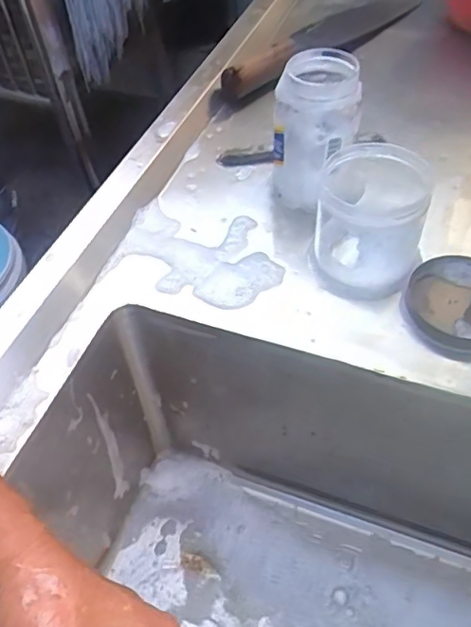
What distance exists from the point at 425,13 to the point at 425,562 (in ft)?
2.31

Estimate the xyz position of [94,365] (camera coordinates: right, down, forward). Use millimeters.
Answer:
(-115, 42, 450)

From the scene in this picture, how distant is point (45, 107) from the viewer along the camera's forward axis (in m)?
1.54

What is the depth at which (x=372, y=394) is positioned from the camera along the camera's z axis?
1.419 ft

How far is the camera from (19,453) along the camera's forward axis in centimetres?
39.9

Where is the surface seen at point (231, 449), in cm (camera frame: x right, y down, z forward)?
(-0.4, 15.0, 61.2)

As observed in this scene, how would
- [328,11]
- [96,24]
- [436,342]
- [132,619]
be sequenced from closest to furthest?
[132,619]
[436,342]
[328,11]
[96,24]

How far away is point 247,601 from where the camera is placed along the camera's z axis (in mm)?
567

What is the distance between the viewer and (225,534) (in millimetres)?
609

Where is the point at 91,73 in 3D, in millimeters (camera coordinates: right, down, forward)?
(-369, -615, 1429)

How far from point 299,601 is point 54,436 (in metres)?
0.32

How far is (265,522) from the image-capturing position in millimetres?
612

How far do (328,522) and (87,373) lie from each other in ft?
1.07

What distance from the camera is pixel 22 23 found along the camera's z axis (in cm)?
136.2

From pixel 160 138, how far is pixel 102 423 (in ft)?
0.98

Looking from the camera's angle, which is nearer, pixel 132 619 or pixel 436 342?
pixel 132 619

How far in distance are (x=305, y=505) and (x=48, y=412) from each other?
13.02 inches

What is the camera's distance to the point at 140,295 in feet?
1.53

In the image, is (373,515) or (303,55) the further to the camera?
(373,515)

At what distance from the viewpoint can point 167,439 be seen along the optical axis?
640 millimetres

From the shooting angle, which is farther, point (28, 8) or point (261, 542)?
point (28, 8)

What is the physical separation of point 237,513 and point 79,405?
26.2 cm

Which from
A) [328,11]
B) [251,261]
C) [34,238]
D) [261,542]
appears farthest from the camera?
[34,238]
